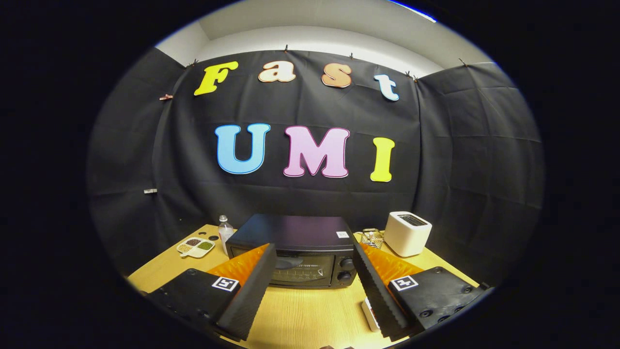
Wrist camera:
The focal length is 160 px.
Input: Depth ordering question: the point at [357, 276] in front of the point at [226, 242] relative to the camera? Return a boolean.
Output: false
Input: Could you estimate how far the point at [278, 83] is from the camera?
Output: 81.8 centimetres
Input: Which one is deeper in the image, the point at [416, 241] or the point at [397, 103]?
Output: the point at [397, 103]
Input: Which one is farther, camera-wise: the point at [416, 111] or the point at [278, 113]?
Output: the point at [416, 111]
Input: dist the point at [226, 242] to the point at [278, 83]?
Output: 101.9 centimetres
